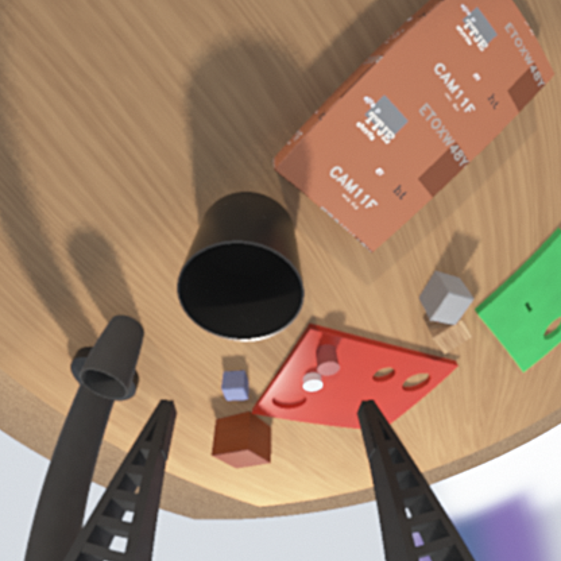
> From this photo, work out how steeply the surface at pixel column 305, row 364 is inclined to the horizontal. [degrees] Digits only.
0
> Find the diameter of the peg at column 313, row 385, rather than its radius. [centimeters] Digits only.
2
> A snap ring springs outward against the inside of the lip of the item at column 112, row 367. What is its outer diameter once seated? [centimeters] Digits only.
4
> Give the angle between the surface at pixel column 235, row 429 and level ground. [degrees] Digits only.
90
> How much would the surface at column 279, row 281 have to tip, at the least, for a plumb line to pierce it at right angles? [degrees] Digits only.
90
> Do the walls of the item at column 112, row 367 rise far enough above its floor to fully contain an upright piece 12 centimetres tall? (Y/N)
N
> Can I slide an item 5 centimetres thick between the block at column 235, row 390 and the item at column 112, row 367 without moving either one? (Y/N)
Y
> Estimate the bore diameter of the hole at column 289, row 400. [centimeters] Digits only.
4
